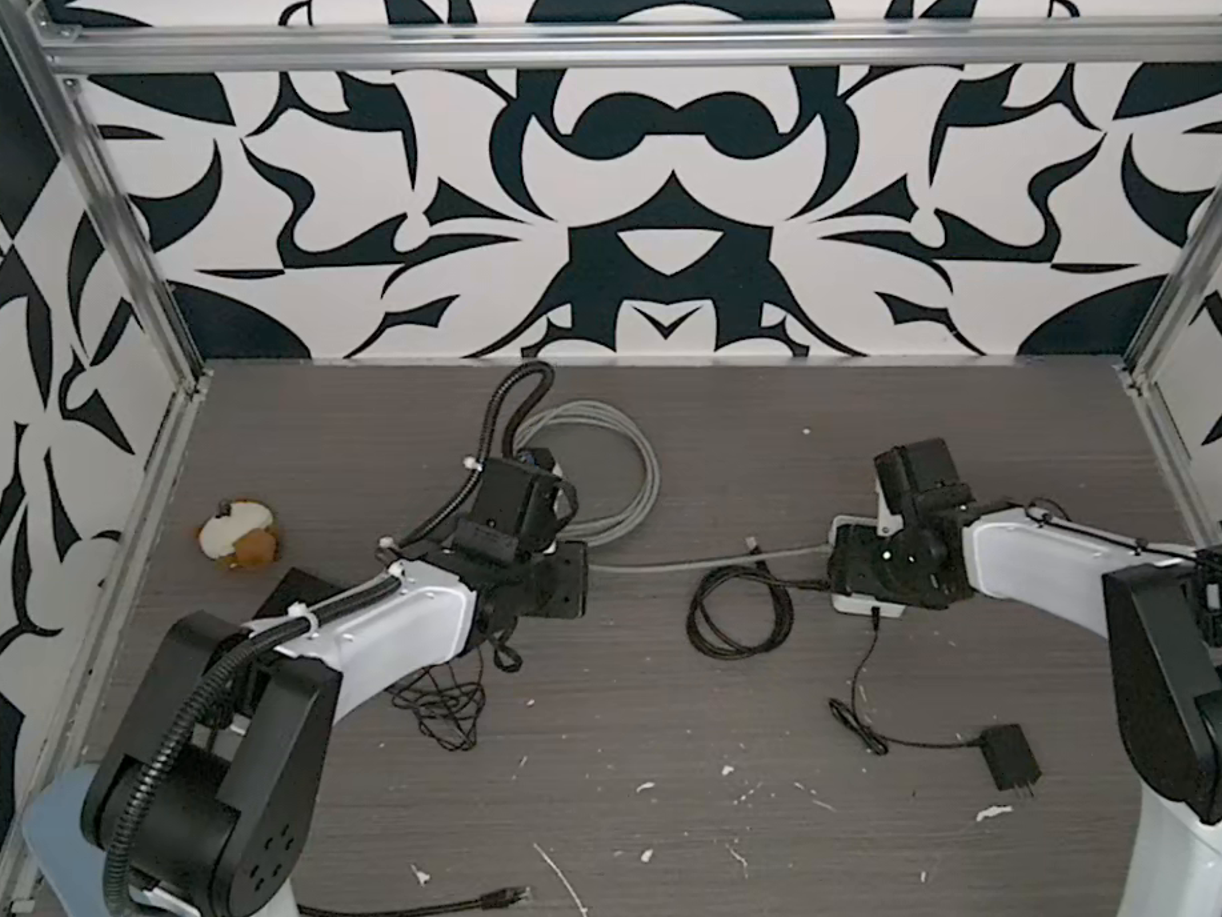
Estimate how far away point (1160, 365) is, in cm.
126.1
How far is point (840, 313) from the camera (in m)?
1.242
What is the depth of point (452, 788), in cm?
91.1
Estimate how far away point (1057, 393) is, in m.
1.250
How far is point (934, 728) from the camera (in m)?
0.937
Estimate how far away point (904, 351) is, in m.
1.292
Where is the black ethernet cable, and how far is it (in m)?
(507, 897), 0.834 m
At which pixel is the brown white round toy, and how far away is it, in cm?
(244, 536), 104.4 cm
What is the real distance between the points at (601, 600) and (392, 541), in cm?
33.4
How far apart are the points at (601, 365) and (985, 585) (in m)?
0.642
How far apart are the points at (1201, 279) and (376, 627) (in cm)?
104.4
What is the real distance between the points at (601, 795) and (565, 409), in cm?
44.9
